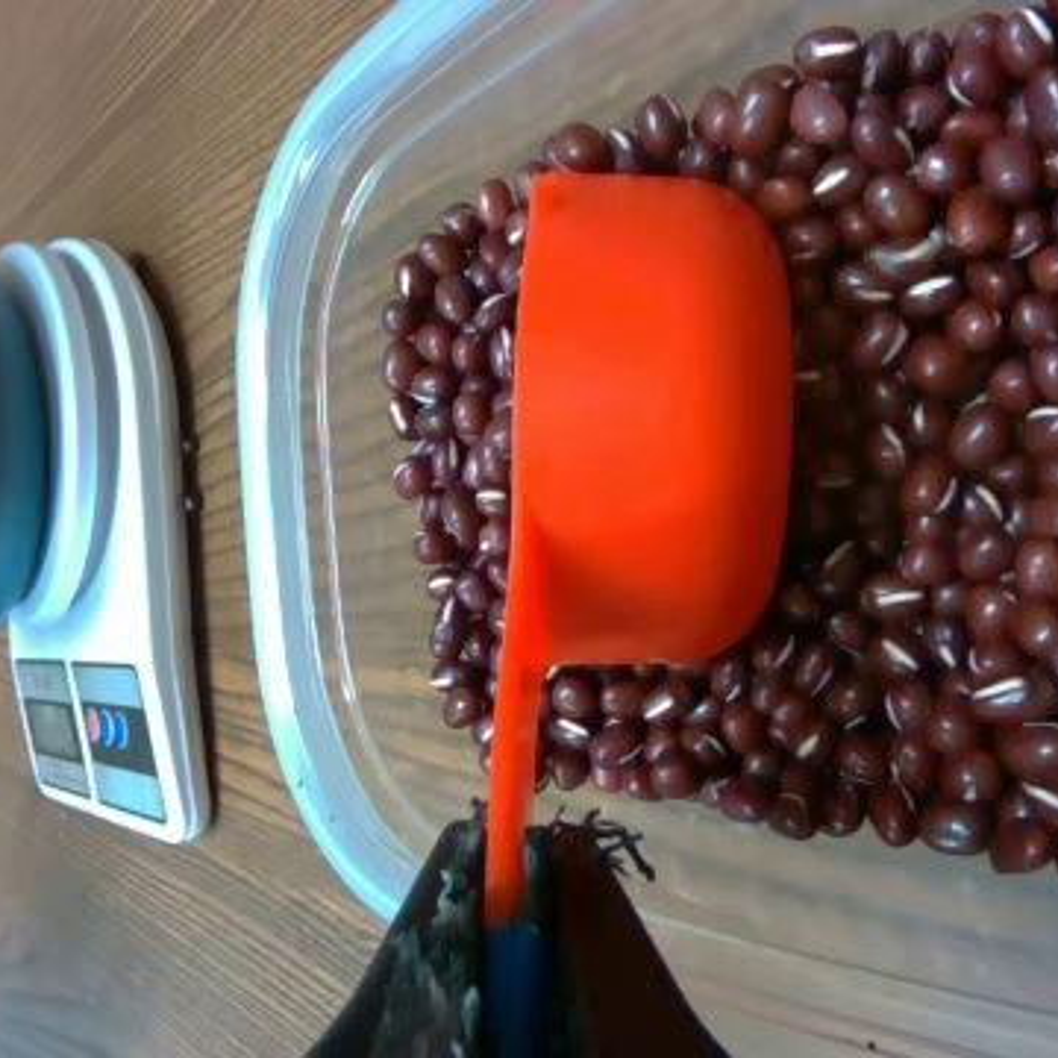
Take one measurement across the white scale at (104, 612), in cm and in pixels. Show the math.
Physical size ~ 21.5 cm
Edges: (72, 239), (117, 825)
Apparent size = sqrt((117 - 72)**2 + (825 - 239)**2) = 588 px
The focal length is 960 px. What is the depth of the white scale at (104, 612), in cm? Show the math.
Distance from the camera = focal length * physical size / apparent size = 960 * 21.5 / 588 = 35.1 cm
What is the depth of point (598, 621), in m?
0.106
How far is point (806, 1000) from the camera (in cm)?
16.3
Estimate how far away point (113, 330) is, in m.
0.319
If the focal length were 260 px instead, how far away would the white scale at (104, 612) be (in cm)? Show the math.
Distance from the camera = focal length * physical size / apparent size = 260 * 21.5 / 588 = 9.5 cm
